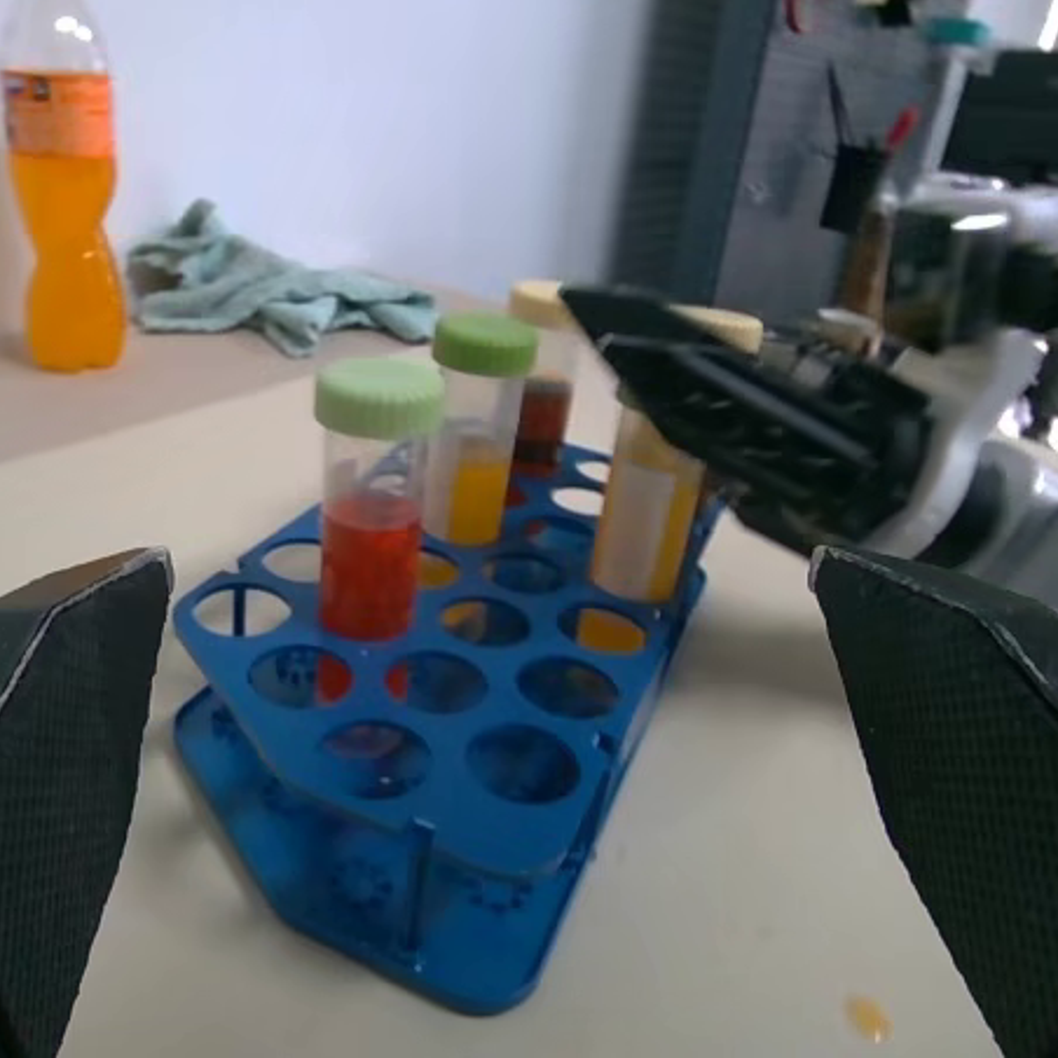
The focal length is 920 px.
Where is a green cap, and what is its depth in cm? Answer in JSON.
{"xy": [378, 401], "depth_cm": 22.4}
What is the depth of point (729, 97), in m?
1.004
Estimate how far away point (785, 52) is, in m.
1.000
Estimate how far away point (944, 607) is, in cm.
7.8
